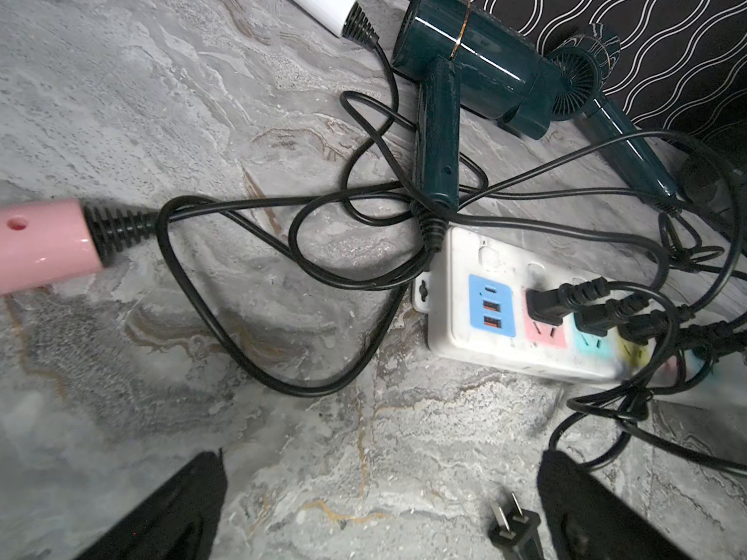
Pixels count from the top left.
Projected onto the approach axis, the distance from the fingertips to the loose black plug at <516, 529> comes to 4 centimetres.
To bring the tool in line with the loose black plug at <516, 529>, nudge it right.
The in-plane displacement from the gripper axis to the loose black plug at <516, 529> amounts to 7 centimetres right and 11 centimetres down.
